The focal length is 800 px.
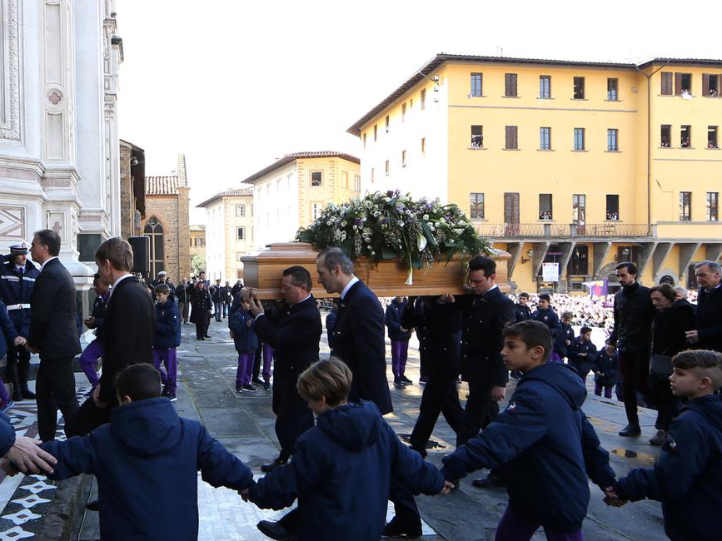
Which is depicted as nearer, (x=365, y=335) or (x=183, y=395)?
(x=365, y=335)

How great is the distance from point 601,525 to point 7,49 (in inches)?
362

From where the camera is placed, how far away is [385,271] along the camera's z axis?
24.4 feet

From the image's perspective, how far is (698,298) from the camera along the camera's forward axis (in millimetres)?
7884

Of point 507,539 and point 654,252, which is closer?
point 507,539

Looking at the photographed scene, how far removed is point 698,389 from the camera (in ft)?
11.4

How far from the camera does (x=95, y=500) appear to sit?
539cm

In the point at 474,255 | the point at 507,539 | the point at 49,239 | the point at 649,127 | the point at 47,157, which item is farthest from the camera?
the point at 649,127

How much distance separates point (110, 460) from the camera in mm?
2922

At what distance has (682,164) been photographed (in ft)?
169

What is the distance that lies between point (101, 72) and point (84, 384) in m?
7.11

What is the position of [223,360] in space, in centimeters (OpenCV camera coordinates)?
(-294, 194, 1681)

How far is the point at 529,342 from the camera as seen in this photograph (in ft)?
12.0

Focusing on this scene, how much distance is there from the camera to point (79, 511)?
206 inches

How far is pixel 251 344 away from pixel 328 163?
2067 inches

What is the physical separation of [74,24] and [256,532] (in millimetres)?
12668

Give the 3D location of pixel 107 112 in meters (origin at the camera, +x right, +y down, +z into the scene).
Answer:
(-6.62, -4.09, 20.85)

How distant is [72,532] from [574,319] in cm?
2491

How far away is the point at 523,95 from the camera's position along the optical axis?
49.9 meters

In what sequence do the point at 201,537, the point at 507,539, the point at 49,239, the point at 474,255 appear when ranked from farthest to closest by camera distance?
the point at 474,255 > the point at 49,239 > the point at 201,537 > the point at 507,539

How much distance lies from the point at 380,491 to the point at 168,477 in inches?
34.1

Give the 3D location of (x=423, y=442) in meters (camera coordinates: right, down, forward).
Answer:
(0.47, 1.31, 6.04)

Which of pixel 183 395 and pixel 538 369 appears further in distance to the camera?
pixel 183 395
